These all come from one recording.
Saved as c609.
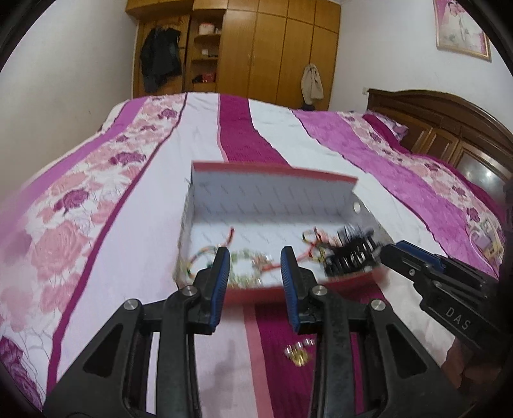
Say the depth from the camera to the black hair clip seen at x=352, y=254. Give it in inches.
approx. 8.2 in
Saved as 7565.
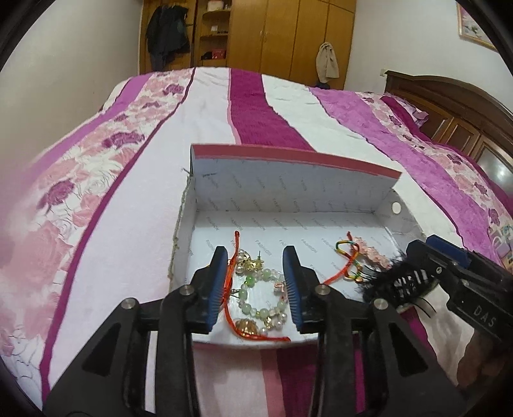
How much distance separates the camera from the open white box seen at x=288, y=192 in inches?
approx. 9.1 in
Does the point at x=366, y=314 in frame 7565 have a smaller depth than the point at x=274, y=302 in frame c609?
yes
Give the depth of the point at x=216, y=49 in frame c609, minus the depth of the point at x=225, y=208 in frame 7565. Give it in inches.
75.0 in
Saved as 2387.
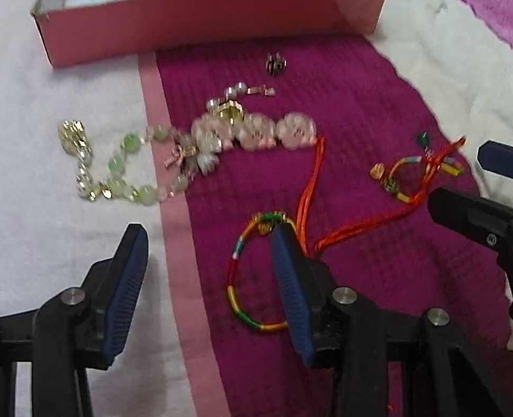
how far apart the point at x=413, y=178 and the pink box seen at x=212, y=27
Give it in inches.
approx. 6.2 in
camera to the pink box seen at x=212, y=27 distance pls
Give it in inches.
approx. 7.5 in
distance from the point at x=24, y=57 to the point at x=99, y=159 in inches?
approx. 4.8 in
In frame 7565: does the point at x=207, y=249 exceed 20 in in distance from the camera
no
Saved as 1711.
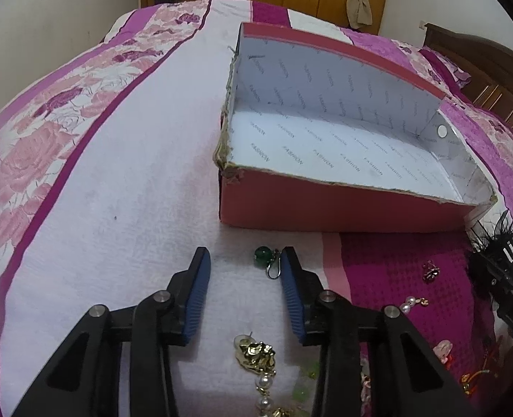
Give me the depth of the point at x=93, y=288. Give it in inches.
approx. 3.3 in
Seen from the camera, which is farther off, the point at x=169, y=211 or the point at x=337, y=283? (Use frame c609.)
the point at x=169, y=211
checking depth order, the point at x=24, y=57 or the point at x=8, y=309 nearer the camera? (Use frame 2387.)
the point at x=8, y=309
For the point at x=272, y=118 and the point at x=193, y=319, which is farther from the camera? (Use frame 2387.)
the point at x=272, y=118
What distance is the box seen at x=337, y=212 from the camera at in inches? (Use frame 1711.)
approx. 4.4 in
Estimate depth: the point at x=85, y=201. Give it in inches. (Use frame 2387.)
approx. 5.3 in
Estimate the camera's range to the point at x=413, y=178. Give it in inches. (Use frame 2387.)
approx. 6.7 in
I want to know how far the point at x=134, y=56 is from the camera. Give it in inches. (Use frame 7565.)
approx. 72.8 in
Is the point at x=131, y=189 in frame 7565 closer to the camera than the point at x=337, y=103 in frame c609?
yes
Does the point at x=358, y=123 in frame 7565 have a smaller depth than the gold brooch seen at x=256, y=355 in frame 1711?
no
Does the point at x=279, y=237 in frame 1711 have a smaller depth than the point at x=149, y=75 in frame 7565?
yes
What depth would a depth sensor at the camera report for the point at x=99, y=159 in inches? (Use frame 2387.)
approx. 5.8 in
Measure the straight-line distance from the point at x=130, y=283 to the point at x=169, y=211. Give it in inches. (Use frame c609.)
approx. 5.4 in
